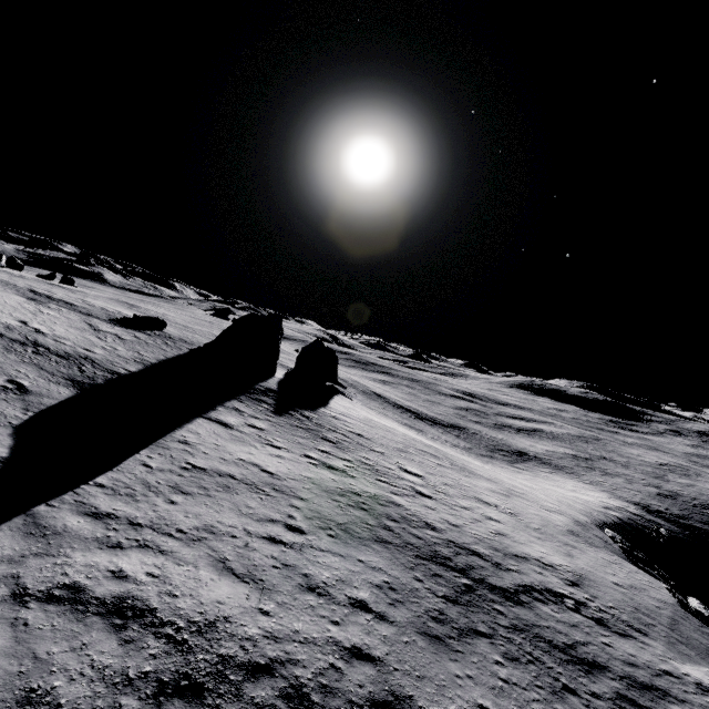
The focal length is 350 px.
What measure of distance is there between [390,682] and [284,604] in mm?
2928

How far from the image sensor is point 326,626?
8.60 metres

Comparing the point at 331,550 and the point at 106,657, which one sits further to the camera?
the point at 331,550

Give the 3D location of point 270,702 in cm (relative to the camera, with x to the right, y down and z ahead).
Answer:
(-155, 644, 655)

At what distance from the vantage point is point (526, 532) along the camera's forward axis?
18.4 m

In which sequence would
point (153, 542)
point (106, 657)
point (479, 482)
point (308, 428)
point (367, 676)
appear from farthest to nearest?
point (479, 482), point (308, 428), point (153, 542), point (367, 676), point (106, 657)

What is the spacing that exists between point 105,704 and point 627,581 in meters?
20.6

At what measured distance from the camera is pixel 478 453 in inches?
2499

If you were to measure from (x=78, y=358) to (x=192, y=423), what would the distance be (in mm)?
9027

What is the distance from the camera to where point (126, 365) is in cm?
2323

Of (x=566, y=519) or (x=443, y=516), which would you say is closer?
(x=443, y=516)

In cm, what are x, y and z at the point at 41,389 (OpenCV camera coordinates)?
(-1403, 156, 1589)

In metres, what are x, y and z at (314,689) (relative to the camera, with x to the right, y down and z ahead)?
(-0.80, 6.66, 7.05)

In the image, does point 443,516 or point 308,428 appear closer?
point 443,516

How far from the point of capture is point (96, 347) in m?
24.2

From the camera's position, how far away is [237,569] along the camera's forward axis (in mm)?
9516

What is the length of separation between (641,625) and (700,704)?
126 inches

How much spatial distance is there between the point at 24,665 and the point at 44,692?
68 cm

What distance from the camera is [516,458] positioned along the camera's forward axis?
68.3m

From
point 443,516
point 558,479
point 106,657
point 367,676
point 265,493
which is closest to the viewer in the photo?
point 106,657

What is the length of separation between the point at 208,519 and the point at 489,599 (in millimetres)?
9488

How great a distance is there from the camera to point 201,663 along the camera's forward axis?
6.84 meters

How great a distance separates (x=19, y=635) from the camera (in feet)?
20.9
